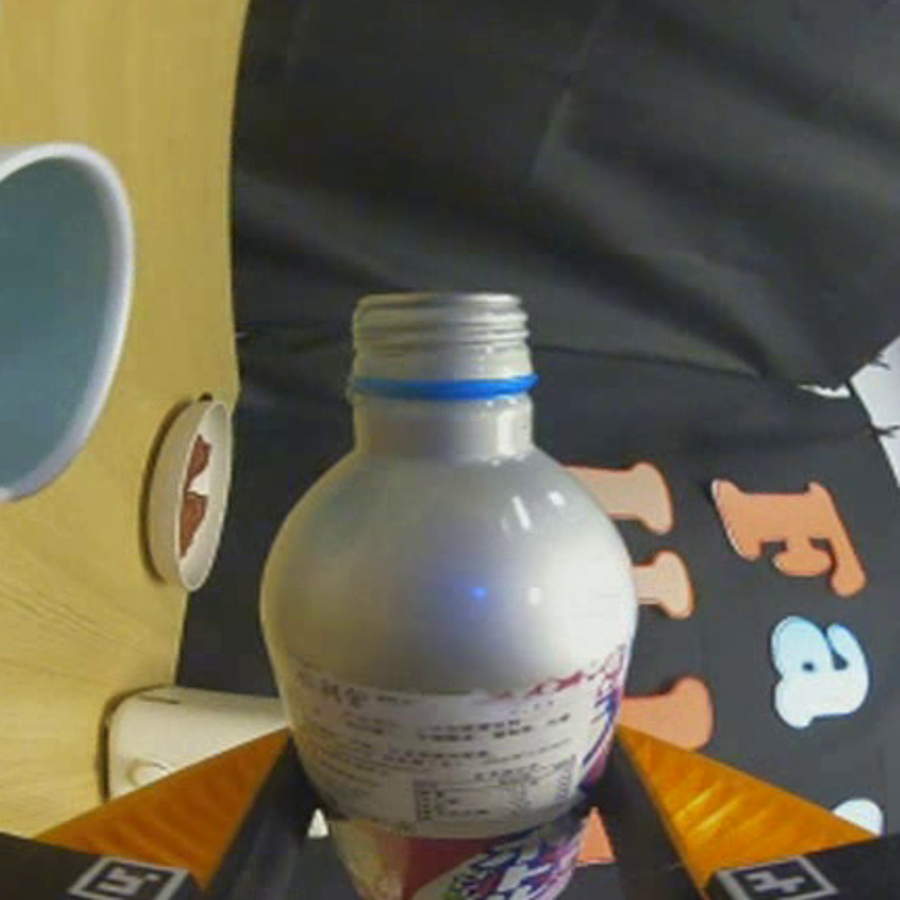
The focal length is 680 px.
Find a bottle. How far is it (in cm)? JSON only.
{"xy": [444, 571], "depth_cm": 9.3}
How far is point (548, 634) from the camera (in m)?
0.095
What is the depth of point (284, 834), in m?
0.110
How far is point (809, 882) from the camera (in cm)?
6.8
